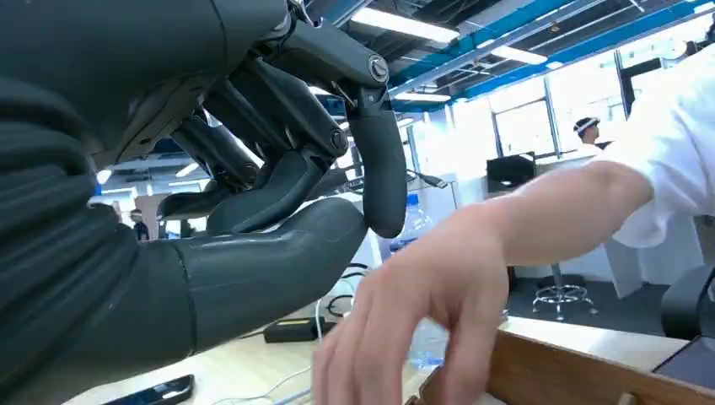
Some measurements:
1. Can you tell how far the spot at pixel (330, 315) is from the camera?
0.709 m.
2. Need depth of the spot at pixel (440, 342) from the camera.
0.463 m.
3. How far off is the spot at pixel (558, 335) from whoever took this picture?
0.506 m.
4. If I drew a straight line from the spot at pixel (558, 335) to the spot at pixel (330, 315), how long would it be?
0.398 m.
